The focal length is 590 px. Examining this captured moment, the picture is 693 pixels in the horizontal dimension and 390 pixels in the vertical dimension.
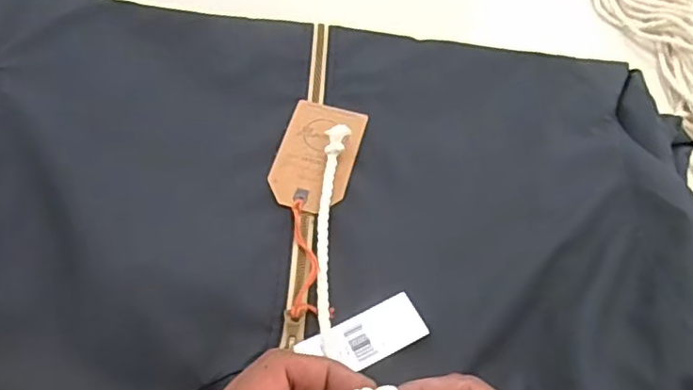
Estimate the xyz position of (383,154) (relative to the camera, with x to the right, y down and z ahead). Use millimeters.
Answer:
(29, -31, 463)

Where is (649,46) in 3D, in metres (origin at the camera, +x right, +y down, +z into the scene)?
(0.380, -0.186, 0.756)

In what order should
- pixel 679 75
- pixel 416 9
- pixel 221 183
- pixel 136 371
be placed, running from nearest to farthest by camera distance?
pixel 136 371 → pixel 221 183 → pixel 679 75 → pixel 416 9

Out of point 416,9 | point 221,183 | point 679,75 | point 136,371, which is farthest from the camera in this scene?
point 416,9

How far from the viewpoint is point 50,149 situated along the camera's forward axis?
0.411 m

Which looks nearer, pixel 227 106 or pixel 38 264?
pixel 38 264

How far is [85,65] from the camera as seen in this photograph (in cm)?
46.0

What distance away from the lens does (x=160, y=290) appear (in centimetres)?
37.9

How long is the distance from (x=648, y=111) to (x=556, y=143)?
9.0cm

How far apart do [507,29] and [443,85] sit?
34.0 centimetres

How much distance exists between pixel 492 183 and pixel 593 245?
8.4 cm

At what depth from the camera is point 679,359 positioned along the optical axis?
348mm

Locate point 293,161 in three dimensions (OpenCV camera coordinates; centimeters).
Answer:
(-4.1, -2.6, 45.3)

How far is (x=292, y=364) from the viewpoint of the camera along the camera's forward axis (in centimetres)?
26.4

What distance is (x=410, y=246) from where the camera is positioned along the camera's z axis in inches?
16.45

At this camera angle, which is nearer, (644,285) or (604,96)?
(644,285)

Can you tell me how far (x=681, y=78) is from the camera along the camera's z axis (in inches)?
28.52

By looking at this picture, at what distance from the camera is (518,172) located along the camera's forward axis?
0.458 metres

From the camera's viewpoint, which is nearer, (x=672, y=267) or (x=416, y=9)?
(x=672, y=267)

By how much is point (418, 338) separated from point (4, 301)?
0.850 feet

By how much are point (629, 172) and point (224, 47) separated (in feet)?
1.100

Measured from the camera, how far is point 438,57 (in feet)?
1.715

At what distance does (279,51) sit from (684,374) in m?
0.376
